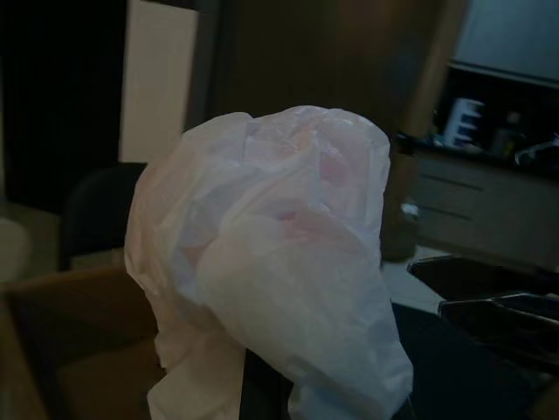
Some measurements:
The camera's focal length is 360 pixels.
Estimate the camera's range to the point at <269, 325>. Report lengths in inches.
Roughly 2.7 inches.
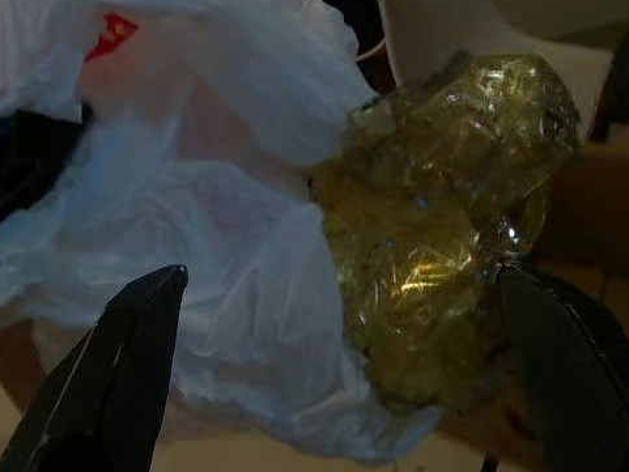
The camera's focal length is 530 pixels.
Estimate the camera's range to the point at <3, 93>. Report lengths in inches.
Roughly 4.5 inches.
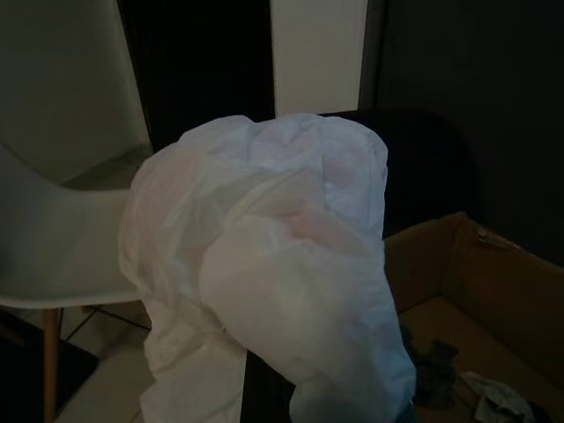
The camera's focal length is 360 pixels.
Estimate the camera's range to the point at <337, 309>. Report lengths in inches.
Roughly 2.9 inches.
